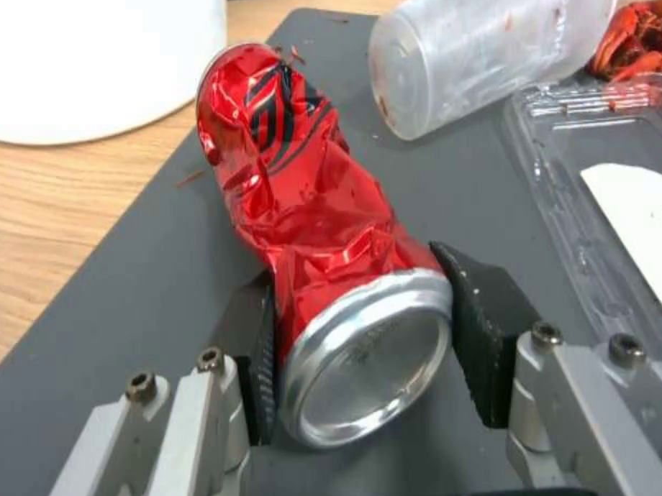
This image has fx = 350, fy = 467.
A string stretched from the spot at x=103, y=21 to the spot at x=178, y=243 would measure 102 mm.
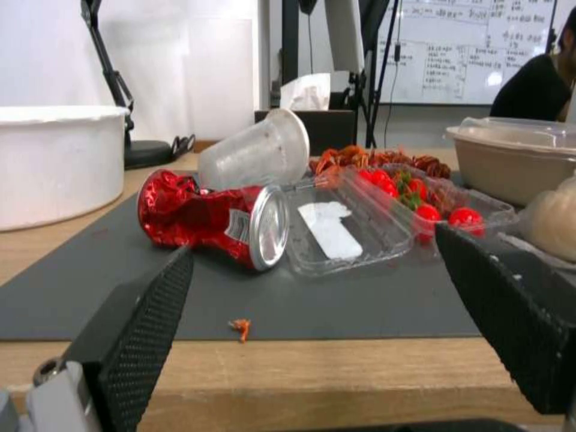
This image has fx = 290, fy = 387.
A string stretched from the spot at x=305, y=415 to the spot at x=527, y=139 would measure 418 mm.
